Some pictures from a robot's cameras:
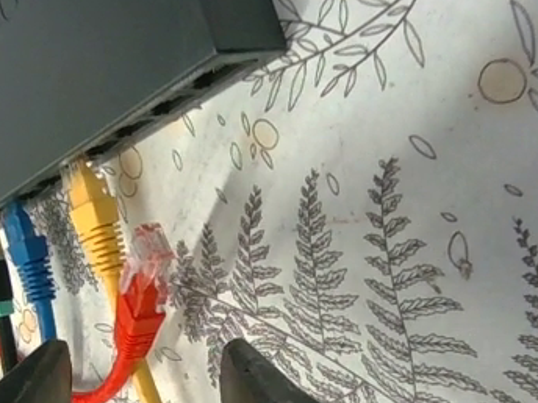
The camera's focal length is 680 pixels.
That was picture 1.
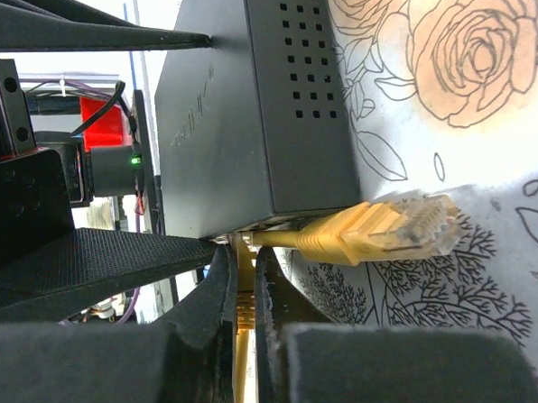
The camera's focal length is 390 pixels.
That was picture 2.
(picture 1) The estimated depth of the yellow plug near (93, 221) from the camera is 190 millimetres.
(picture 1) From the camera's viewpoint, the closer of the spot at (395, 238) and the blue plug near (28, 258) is the spot at (395, 238).
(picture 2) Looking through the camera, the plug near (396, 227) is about 81 millimetres away.
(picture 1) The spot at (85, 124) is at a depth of 175 millimetres.
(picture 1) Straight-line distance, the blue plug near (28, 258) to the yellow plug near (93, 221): 44 millimetres.
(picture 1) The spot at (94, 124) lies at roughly 173 millimetres from the camera.
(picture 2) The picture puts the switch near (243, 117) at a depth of 105 millimetres.
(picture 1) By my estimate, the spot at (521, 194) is 136 millimetres from the camera.
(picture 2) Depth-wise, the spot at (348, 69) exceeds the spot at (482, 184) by 33 millimetres.
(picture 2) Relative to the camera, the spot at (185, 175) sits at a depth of 173 millimetres.
